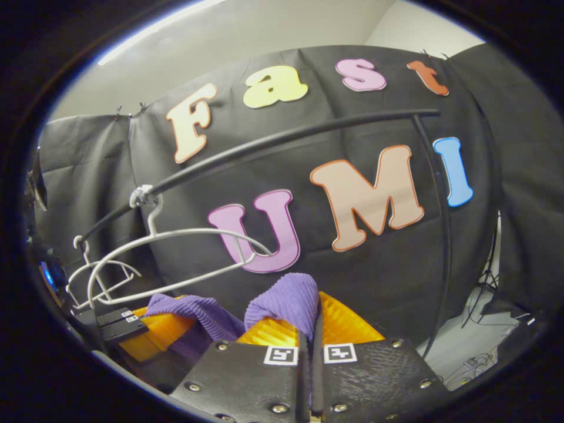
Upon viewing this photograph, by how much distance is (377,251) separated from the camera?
56.4 cm

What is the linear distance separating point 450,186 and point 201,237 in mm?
958

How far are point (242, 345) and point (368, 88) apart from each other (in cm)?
83.2

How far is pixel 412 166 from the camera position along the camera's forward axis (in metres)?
0.512

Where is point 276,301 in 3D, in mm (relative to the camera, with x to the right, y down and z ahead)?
(-5, 66, 110)

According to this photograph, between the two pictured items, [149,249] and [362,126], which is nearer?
[362,126]

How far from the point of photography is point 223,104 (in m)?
0.608

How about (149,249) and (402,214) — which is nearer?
(402,214)

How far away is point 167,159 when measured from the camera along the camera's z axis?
65.9 centimetres

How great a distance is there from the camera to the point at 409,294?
0.546 m

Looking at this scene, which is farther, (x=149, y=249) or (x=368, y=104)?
(x=149, y=249)

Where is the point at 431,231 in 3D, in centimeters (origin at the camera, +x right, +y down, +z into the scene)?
(54.0, 8.0, 52.2)

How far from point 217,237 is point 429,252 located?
788 millimetres

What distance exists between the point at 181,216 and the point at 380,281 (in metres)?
0.810

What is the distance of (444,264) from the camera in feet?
0.803

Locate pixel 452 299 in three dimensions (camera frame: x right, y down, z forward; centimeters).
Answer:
(77.0, 46.9, 50.1)

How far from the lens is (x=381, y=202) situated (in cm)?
53.9

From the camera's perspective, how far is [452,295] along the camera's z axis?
50.0cm

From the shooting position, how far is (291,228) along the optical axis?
1.975 ft

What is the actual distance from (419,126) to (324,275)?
0.570 metres

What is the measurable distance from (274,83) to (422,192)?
72.3cm
